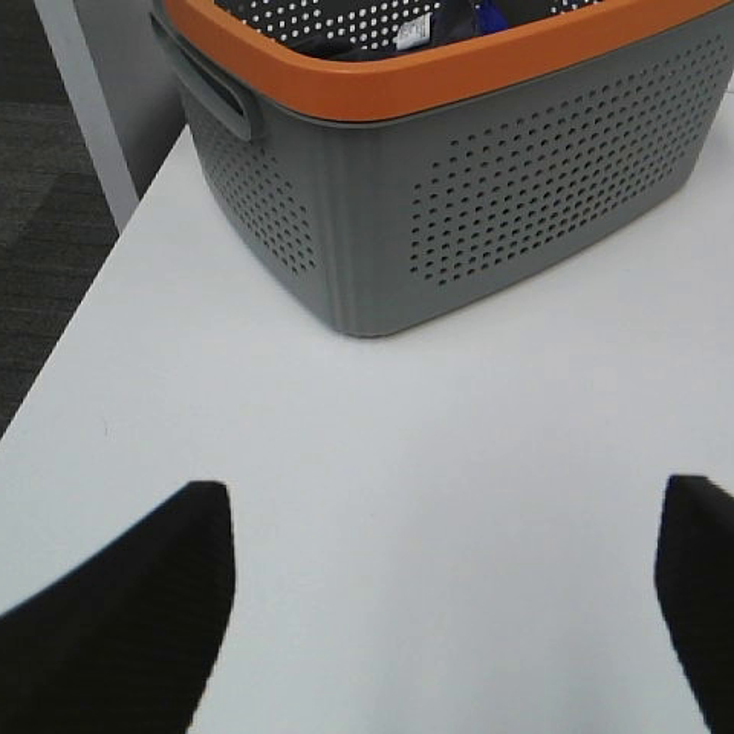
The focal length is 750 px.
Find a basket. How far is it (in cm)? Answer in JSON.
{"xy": [539, 170], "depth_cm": 44.1}
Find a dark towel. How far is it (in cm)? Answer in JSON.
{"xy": [358, 46], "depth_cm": 61.1}
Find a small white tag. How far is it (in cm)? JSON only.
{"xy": [412, 31], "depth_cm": 58.0}
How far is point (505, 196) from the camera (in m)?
0.436
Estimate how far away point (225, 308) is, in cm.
49.4
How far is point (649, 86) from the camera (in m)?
0.452
